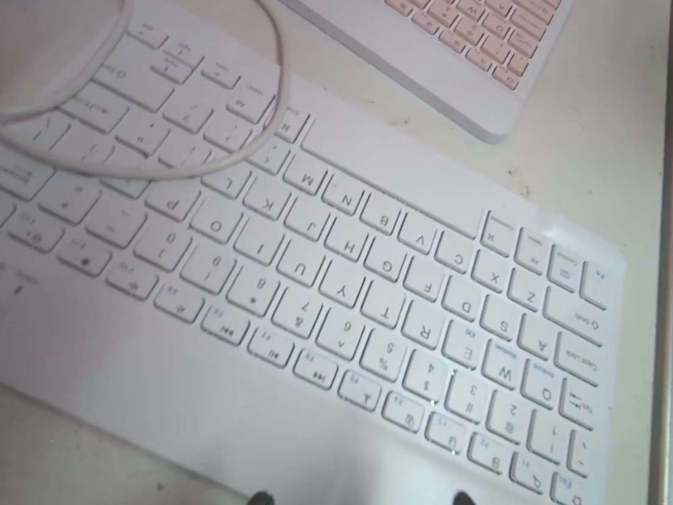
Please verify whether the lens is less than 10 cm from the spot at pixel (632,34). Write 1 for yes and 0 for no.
0
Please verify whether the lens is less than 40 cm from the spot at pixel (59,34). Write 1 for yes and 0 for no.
1
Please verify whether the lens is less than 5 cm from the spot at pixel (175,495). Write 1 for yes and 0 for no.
0
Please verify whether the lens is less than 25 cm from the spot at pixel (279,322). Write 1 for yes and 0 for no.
1
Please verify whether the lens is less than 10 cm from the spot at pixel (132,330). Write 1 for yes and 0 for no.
0
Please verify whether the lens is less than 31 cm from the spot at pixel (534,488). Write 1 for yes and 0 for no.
1
